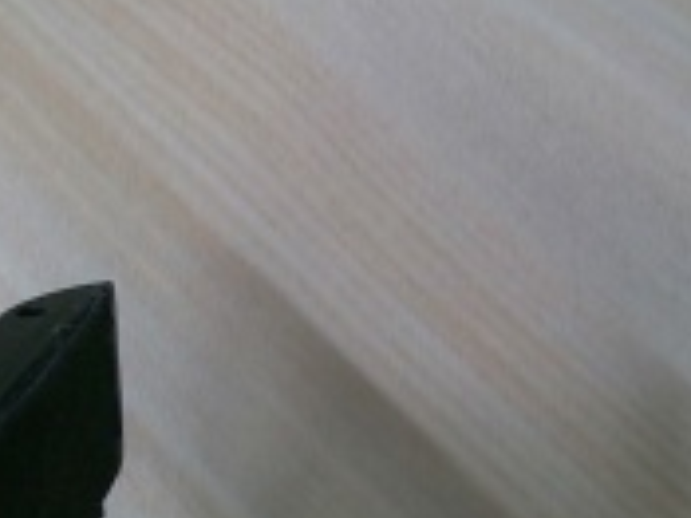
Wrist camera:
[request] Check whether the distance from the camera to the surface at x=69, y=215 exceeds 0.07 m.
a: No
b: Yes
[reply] b
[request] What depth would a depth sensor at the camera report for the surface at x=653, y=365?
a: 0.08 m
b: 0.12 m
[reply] b
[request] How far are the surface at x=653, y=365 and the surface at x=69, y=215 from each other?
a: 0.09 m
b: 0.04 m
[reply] a
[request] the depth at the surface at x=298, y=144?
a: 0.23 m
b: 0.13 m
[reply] b
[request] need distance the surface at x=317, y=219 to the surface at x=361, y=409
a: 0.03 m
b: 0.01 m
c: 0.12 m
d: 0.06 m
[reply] a
